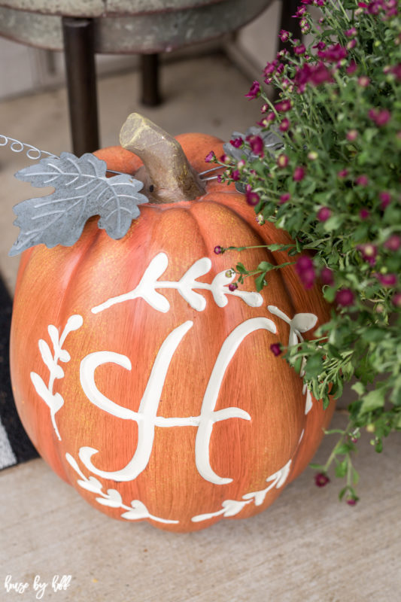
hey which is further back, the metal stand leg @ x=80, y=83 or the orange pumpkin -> metal stand leg
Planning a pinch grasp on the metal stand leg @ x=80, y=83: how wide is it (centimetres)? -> 4.2
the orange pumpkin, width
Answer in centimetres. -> 33.4
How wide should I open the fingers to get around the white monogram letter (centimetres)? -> 23.9
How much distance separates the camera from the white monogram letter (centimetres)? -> 101.5
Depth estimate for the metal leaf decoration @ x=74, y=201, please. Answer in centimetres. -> 102.6
